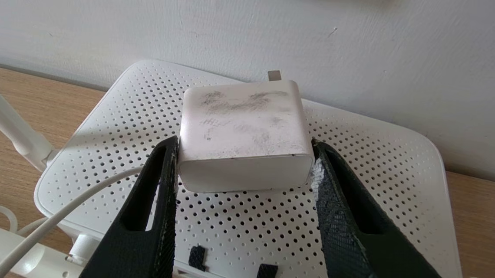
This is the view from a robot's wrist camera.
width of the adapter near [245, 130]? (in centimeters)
5.7 centimeters.

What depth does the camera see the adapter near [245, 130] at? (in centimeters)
13.0 centimeters.

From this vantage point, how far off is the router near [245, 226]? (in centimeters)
13.5 centimeters.

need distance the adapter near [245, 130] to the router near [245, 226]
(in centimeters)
4.5 centimeters.

